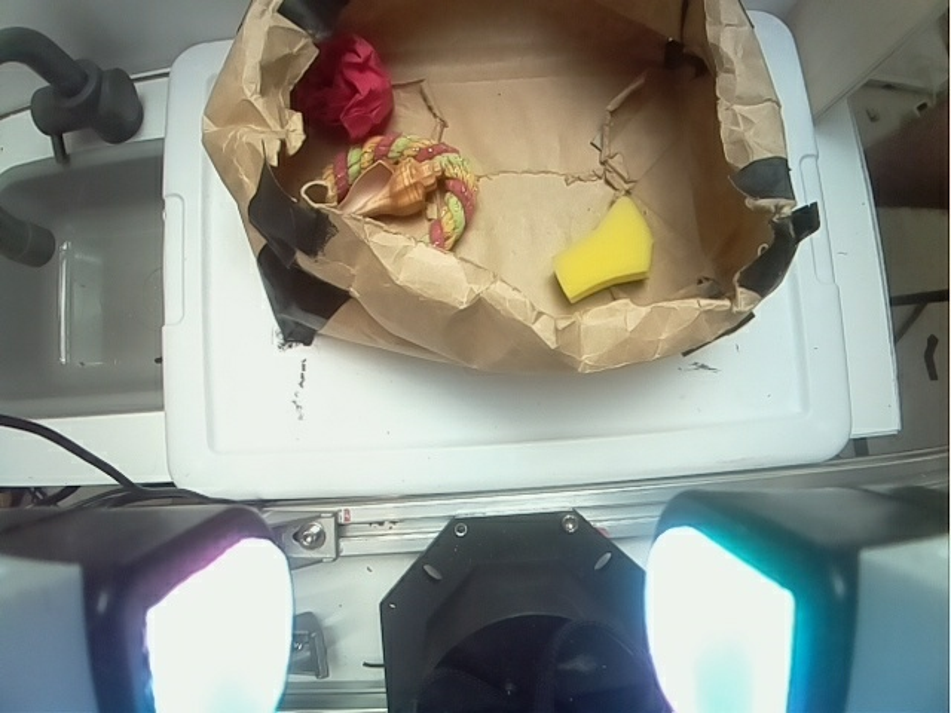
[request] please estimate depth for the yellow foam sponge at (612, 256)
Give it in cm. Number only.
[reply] 26.6
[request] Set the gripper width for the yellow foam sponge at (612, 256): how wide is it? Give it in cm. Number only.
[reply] 3.3
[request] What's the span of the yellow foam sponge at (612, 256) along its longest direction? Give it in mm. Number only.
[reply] 60
